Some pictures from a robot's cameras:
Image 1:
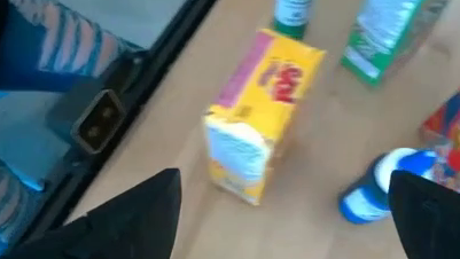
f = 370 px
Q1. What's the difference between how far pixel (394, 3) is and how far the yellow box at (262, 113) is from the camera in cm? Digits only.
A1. 6.0

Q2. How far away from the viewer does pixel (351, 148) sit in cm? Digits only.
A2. 31.6

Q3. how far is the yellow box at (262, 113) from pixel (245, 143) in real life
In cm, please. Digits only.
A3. 1.8

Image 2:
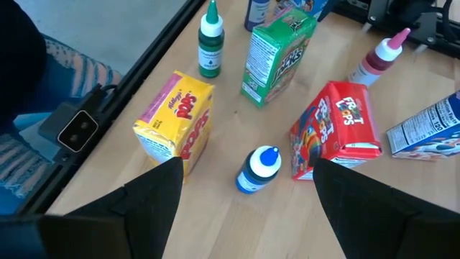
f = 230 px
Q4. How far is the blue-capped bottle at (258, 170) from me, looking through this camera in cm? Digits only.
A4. 21.7

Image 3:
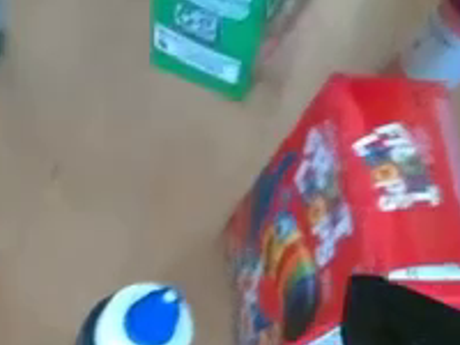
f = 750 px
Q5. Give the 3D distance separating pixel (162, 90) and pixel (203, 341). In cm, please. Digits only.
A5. 12.9

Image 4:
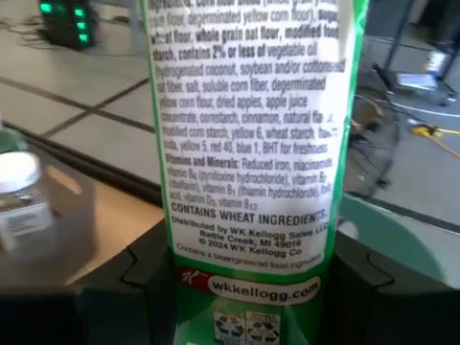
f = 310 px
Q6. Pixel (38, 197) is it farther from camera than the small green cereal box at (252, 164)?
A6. Yes.

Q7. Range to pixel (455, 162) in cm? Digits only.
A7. 214.2

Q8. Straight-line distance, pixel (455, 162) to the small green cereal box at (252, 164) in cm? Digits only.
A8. 255.7

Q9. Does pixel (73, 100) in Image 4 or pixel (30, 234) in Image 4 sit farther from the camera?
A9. pixel (73, 100) in Image 4

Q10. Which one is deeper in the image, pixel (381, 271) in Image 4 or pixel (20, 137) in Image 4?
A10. pixel (20, 137) in Image 4

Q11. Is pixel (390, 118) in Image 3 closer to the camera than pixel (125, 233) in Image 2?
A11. No.

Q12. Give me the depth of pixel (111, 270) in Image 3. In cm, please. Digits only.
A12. 32.7

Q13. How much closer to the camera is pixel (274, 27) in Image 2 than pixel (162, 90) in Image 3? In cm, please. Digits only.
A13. 13.1

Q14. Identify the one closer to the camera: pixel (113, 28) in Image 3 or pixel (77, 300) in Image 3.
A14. pixel (77, 300) in Image 3

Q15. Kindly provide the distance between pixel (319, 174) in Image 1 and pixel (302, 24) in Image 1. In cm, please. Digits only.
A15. 13.9

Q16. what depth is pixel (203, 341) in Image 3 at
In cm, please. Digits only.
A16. 32.4

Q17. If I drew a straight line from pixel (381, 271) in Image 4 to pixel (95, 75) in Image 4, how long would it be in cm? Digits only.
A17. 308.0

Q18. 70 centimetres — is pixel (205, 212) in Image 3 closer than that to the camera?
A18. Yes.

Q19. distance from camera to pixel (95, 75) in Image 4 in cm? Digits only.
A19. 273.3

